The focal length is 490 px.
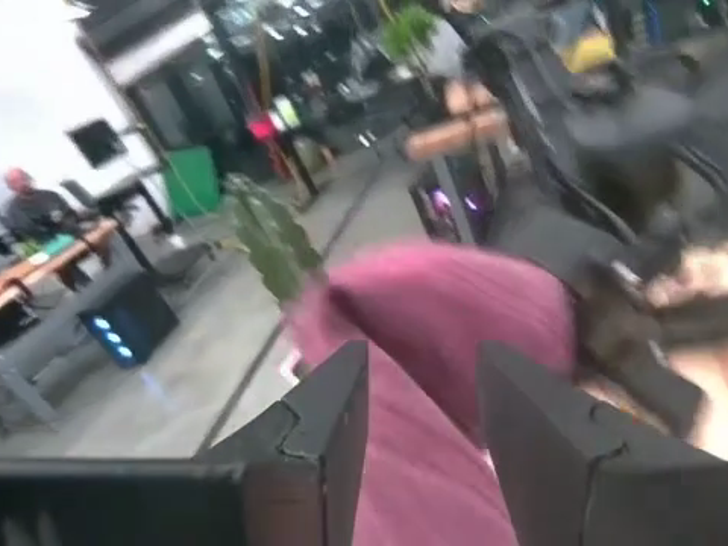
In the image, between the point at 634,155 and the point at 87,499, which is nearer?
the point at 87,499

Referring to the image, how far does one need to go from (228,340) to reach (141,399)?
58.7 centimetres

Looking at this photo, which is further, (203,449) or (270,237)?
(203,449)

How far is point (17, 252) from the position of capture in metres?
3.260

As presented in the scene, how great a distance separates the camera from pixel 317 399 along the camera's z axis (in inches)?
2.97

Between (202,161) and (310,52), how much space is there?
157.3 centimetres

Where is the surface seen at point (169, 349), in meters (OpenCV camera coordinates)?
(-1.309, 0.517, 3.341)

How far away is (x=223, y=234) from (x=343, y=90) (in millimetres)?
1767

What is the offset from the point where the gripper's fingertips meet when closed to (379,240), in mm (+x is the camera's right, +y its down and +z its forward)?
(97, -239, 3229)

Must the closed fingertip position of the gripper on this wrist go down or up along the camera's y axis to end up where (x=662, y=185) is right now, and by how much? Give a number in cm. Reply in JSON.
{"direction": "up", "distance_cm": 7.1}

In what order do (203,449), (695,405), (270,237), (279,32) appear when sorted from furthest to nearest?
(279,32), (203,449), (270,237), (695,405)

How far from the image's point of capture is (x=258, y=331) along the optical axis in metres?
3.000

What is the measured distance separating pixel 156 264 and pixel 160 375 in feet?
5.046

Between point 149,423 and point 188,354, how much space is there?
58.7 centimetres

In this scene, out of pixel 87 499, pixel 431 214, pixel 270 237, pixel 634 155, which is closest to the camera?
pixel 87 499

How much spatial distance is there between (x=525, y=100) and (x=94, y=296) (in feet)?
11.283

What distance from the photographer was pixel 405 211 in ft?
11.670

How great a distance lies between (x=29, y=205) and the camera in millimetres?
3430

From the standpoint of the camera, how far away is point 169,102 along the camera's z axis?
4.992 meters

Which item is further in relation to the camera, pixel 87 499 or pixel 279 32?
pixel 279 32

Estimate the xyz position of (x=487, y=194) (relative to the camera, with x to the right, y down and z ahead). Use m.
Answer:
(0.652, -0.410, 2.571)

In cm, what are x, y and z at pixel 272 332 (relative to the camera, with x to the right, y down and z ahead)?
(-53.6, 35.3, 290.7)

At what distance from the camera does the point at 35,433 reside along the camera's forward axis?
3.101 meters

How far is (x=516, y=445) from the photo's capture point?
0.082 meters

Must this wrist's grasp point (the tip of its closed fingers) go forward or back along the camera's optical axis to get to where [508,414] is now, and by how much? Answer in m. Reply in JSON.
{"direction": "back", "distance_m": 0.024}

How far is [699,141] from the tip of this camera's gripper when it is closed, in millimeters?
271

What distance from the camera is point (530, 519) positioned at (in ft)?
0.253
